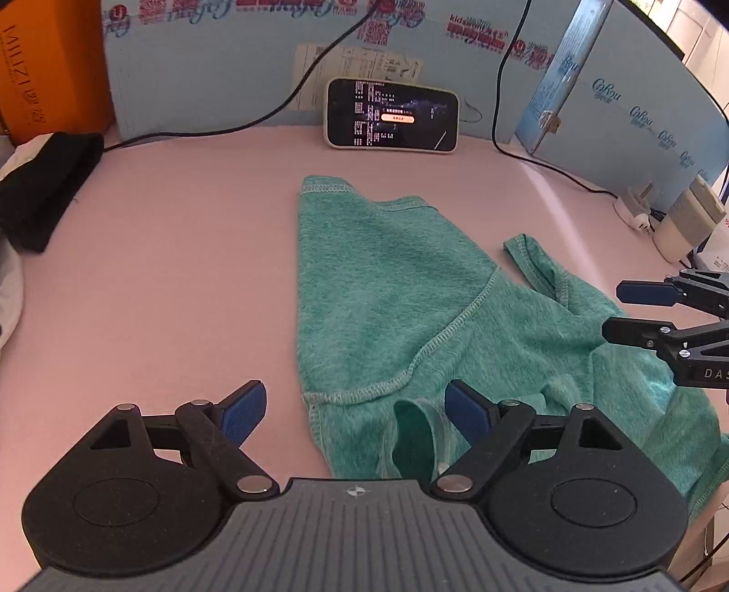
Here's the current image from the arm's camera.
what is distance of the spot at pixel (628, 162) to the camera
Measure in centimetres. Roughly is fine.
38 cm.

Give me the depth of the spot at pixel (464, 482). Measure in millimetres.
I'd say 60 mm.

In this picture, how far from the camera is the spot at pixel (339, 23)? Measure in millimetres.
The spot at pixel (339, 23) sits about 226 mm away.

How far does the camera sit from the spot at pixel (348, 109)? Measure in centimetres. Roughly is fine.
It's about 29 cm away.

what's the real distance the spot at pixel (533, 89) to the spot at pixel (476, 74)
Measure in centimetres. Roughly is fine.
Close to 9 cm.

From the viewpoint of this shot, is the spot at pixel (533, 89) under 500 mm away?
yes

